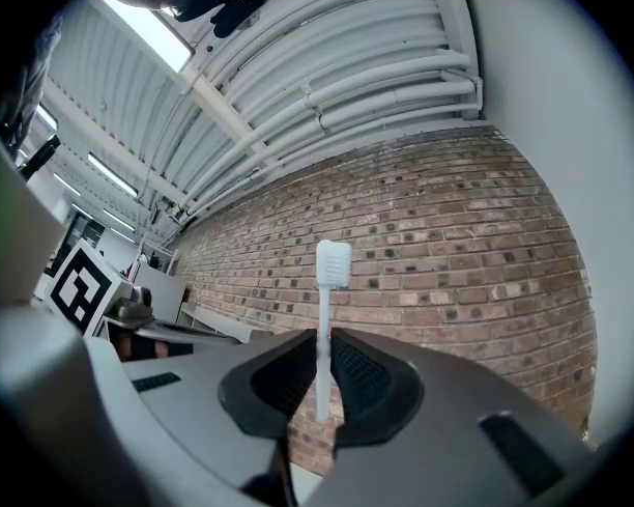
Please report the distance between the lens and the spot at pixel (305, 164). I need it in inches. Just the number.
46.2
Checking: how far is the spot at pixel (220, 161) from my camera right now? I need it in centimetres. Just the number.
115.1
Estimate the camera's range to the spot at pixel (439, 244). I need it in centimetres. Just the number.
47.3
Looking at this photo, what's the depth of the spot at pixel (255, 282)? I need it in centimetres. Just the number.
86.1
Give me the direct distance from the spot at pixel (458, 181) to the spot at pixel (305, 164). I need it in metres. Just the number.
1.057
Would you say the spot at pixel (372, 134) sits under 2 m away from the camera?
Yes.
